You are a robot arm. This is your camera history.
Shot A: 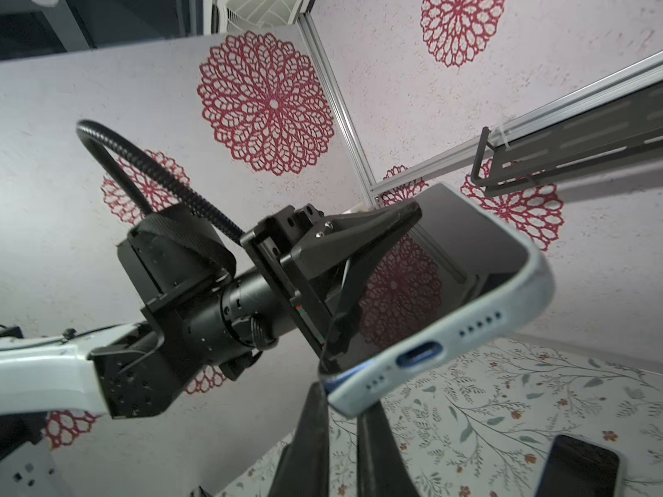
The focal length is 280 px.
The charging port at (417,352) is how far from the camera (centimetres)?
8
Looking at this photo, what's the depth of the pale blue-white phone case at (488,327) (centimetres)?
7
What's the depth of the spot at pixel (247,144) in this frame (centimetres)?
76
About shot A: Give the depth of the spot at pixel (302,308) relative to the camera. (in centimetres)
18
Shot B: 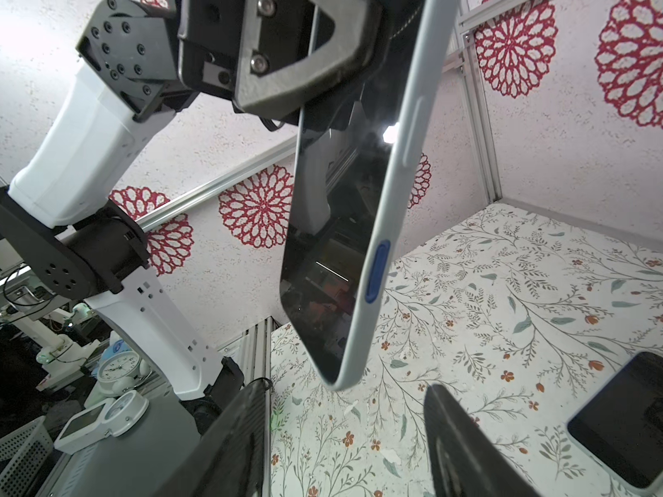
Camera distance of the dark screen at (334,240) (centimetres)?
11
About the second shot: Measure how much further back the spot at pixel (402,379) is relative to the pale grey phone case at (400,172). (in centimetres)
38
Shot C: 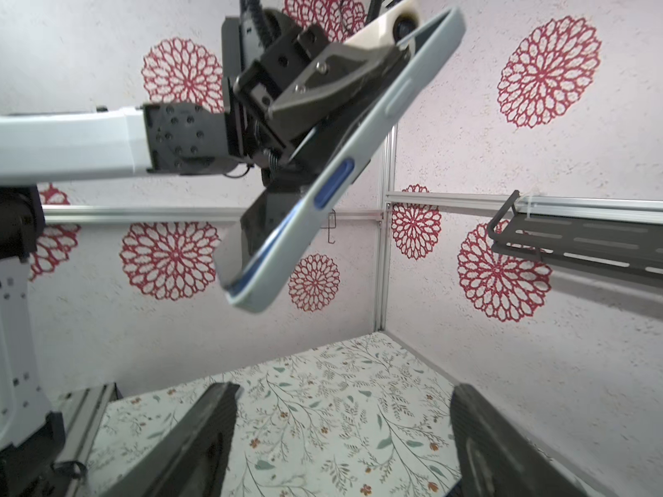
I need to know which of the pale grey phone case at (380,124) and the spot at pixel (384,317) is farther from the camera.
spot at pixel (384,317)
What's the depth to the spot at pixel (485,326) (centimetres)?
64
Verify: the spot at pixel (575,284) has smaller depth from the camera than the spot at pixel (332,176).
no
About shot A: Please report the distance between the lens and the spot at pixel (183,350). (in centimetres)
22
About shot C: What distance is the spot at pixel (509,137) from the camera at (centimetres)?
56
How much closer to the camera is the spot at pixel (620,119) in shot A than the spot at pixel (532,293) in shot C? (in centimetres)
21
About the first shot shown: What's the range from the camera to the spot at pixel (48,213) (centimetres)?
59
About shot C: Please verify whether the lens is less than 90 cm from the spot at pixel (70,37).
yes
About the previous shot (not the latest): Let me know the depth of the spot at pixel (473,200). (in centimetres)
81
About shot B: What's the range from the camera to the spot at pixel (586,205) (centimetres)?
55
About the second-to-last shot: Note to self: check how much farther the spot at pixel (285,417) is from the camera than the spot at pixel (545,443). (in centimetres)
20
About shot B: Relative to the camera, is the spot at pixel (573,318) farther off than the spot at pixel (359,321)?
yes
